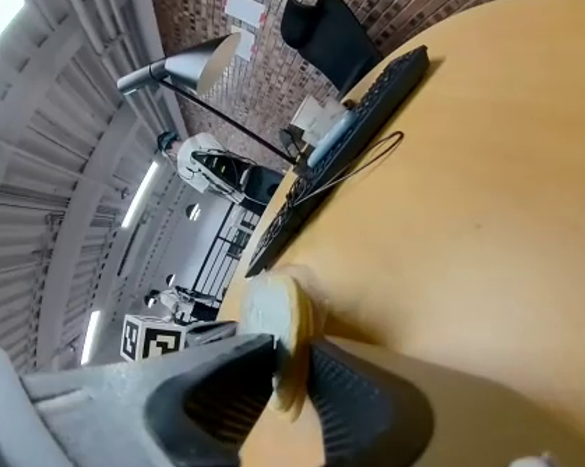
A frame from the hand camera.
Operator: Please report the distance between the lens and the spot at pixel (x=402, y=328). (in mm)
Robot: 106 mm
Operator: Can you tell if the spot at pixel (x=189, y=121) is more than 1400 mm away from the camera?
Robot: yes
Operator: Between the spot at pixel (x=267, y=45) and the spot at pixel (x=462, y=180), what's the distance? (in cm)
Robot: 190.4 cm
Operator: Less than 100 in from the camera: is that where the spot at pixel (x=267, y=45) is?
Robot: yes
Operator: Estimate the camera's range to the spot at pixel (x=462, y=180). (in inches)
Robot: 4.2 in
